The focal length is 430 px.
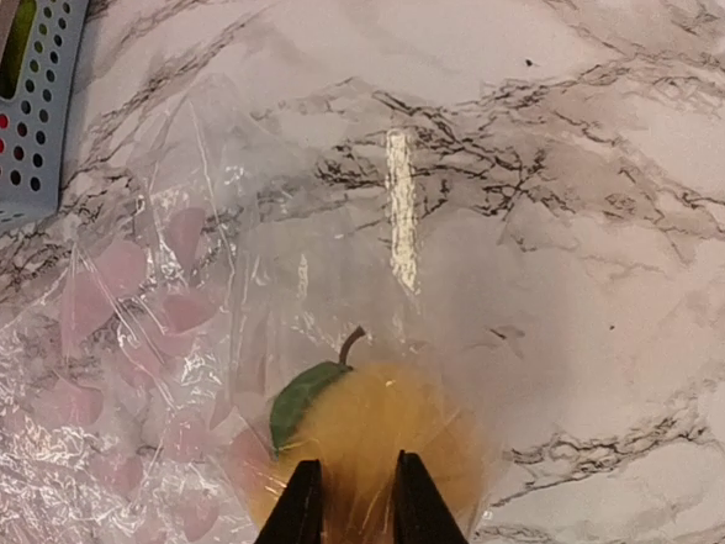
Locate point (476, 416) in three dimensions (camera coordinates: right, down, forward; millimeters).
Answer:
(46, 58, 160)

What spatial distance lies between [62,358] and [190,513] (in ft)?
0.387

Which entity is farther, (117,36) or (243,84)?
(117,36)

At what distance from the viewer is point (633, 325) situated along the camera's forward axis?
0.150 meters

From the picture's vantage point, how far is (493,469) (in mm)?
157

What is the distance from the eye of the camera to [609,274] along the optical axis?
0.153 metres

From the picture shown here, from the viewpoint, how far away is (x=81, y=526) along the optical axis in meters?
0.197

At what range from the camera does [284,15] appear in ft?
0.627

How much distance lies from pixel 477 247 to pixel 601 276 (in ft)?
0.175

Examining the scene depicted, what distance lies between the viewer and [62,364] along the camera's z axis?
0.672 feet

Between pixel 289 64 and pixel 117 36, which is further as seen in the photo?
pixel 117 36

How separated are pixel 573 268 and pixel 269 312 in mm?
129

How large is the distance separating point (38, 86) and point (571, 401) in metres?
0.327

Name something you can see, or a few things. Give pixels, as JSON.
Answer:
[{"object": "bagged orange fruit", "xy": [370, 418]}]

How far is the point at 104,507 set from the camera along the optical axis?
19.3 cm

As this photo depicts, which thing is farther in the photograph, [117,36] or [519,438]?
[117,36]

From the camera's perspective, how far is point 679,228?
147 mm

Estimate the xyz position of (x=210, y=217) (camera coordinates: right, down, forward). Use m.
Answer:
(-0.071, -0.025, 0.190)
